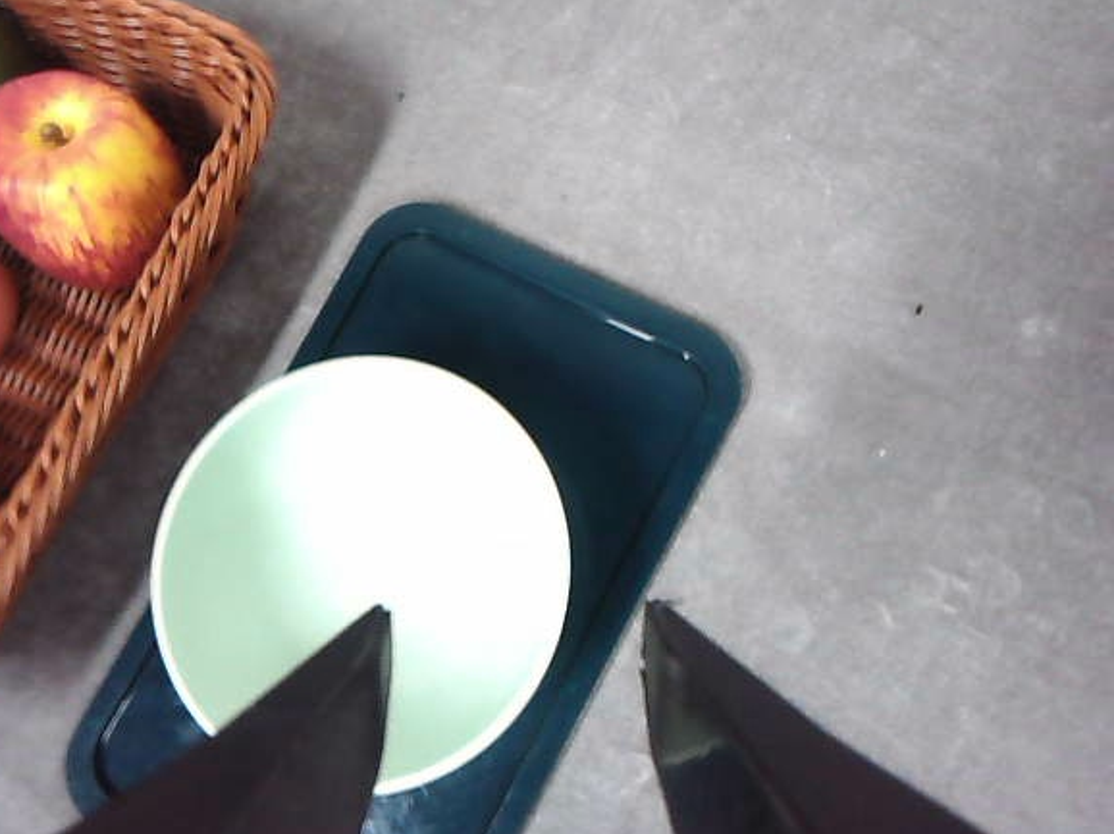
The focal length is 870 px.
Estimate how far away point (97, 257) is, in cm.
31.1
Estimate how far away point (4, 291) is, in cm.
34.1
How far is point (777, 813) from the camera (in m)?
0.075
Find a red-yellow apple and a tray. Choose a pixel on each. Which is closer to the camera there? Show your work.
Red-yellow apple: pixel (76, 170), depth ~ 29.2 cm
Tray: pixel (623, 388), depth ~ 32.8 cm
Compare the depths: 29.2 < 32.8
Closer: red-yellow apple
